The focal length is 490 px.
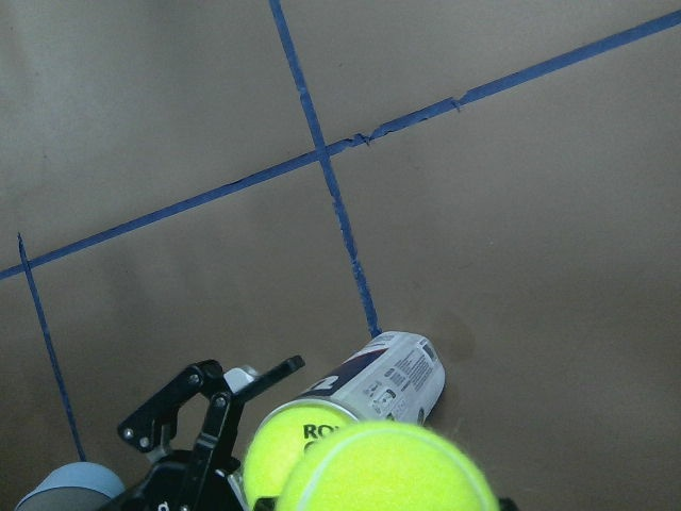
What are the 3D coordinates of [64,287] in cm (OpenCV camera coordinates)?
(-31.8, 3.9, 56.3)

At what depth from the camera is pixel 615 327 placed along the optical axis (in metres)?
0.391

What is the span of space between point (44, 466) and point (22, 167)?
0.359 meters

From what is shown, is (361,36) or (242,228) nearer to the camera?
(361,36)

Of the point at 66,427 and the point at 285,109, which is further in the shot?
the point at 66,427

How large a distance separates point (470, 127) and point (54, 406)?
0.558 metres

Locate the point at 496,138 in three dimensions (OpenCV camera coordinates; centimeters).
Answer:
(12.8, -9.5, 40.8)

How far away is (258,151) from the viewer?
475 millimetres

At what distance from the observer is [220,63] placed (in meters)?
0.479

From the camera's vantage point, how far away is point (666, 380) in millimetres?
383

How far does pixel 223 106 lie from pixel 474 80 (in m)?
0.237

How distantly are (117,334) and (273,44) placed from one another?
351mm

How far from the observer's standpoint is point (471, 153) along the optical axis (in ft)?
1.360

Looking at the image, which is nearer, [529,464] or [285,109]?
[529,464]

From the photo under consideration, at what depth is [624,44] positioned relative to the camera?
0.374 meters

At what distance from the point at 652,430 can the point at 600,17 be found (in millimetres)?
326

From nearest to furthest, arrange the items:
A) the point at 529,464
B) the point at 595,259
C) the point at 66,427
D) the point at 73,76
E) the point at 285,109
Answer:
the point at 595,259, the point at 529,464, the point at 285,109, the point at 73,76, the point at 66,427

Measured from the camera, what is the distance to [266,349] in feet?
1.605

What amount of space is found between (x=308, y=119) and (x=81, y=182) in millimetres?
275

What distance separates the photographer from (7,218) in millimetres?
581

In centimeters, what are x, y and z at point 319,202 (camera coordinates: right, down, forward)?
(-2.1, -4.8, 46.0)

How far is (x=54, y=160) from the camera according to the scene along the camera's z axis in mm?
553

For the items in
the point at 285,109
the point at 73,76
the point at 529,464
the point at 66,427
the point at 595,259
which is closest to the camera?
the point at 595,259
